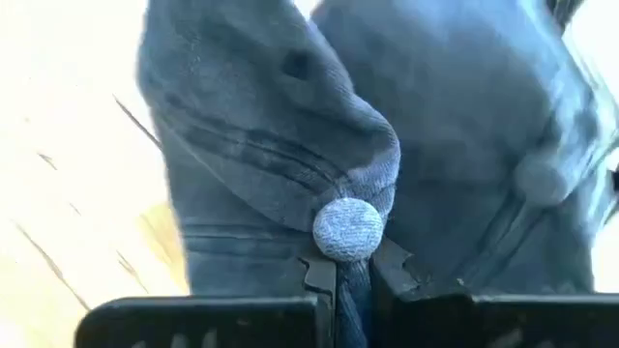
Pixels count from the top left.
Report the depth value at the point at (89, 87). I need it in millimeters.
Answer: 236 mm
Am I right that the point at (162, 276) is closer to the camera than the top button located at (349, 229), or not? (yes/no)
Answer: no
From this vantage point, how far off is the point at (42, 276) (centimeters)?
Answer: 22.3 cm
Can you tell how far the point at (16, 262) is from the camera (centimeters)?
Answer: 22.0 cm
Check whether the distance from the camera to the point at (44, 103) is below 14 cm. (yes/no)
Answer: no
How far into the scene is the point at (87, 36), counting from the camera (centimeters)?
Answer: 23.8 cm
